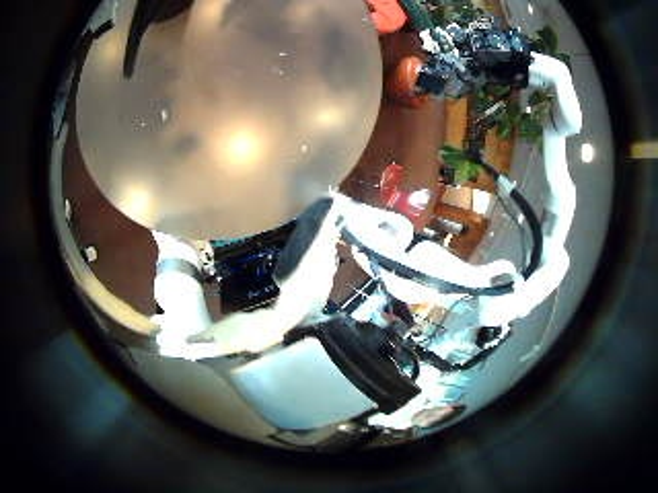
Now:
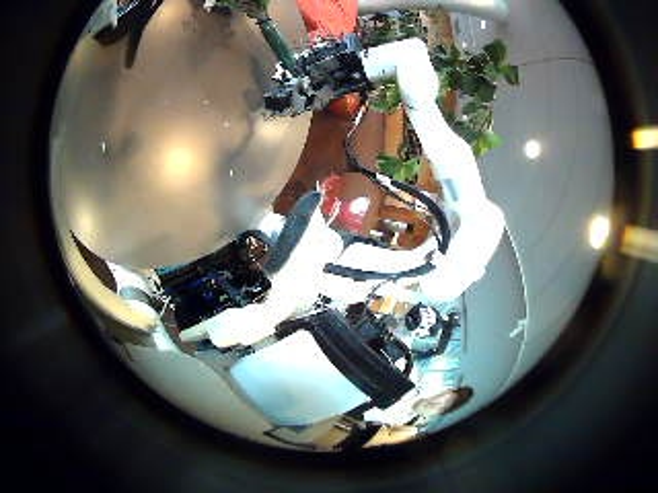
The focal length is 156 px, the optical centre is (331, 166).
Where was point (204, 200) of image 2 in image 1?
[268, 175]
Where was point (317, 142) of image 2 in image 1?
[377, 130]
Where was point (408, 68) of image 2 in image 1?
moved
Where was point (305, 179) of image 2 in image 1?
[363, 168]
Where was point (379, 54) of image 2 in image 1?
moved
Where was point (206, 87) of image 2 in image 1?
[271, 61]
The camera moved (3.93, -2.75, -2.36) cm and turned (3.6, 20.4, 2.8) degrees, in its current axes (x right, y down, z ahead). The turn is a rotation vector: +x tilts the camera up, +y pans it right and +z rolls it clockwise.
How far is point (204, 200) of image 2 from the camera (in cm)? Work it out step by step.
In image 1: (268, 175)
Lens distortion: too large to triangulate
Depth by eye ≈ 28.3 cm
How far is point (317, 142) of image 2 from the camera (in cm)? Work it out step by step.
In image 1: (377, 130)
Lens distortion: small
Corrected for the turn = (377, 130) rotated by (-3.6, -20.4, -2.8) degrees = (318, 141)
Disparity in x = 318 - 317 = 1 px, too small to triangulate
Depth by eye ≈ 203.9 cm
